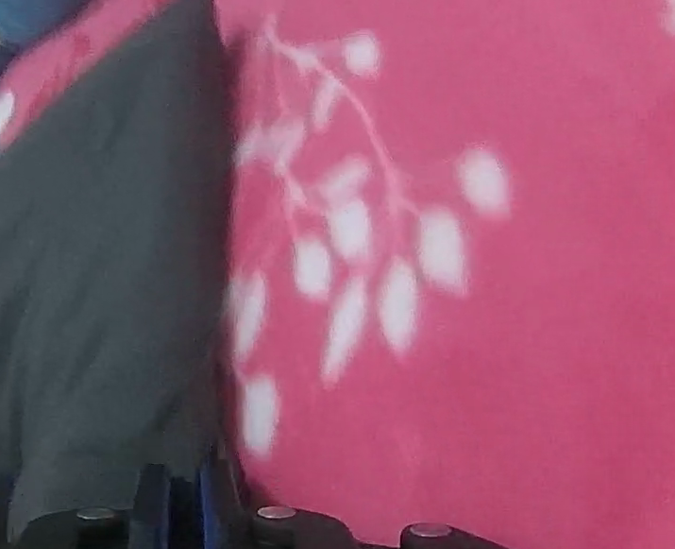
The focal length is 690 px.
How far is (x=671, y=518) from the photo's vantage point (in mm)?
89

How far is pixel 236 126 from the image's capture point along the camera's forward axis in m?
0.253

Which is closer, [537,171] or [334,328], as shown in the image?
[537,171]

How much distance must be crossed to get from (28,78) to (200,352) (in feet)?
1.798

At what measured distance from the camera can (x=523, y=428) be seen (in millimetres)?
116

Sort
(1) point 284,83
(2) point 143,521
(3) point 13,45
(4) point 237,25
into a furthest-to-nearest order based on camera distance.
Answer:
(3) point 13,45
(4) point 237,25
(1) point 284,83
(2) point 143,521

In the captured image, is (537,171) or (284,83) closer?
(537,171)

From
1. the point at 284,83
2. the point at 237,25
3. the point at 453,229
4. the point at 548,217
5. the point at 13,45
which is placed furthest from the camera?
the point at 13,45

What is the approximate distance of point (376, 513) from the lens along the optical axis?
13.2 cm

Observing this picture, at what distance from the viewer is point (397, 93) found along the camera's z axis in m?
0.188

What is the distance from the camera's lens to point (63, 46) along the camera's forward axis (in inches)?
22.35

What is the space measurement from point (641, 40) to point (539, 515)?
0.286 ft

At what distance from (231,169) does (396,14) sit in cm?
7.6

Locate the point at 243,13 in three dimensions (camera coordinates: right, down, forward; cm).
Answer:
(-3.9, -11.8, 30.3)

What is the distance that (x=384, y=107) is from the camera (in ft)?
0.622

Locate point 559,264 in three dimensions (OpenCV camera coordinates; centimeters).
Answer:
(4.0, -0.2, 12.2)

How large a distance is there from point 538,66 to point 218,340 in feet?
0.374

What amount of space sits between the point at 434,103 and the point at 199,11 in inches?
5.50

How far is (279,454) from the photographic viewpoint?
162 mm

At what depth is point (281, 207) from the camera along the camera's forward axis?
0.205 meters

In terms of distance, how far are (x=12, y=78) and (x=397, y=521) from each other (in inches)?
27.72

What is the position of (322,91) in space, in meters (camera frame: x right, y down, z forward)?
(-0.003, -0.057, 0.218)

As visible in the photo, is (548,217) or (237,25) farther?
(237,25)
